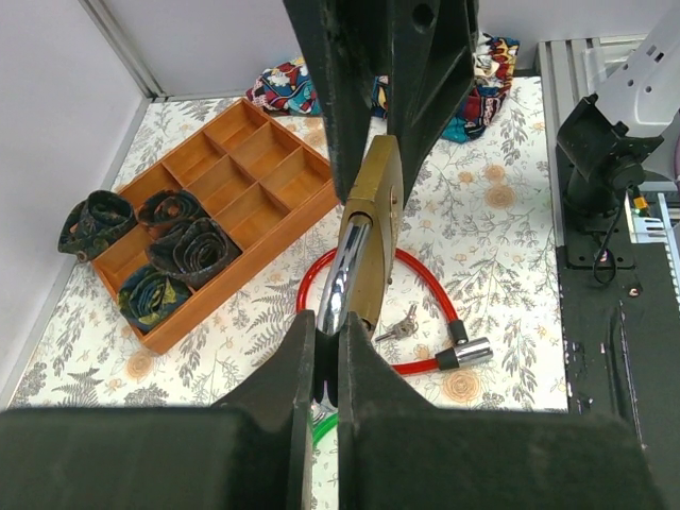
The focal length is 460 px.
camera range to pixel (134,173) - 0.79 meters.
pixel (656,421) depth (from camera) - 0.45 meters.
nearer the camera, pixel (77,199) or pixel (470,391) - Pixel (470,391).
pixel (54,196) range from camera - 0.72 meters.
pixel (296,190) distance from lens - 0.69 meters.
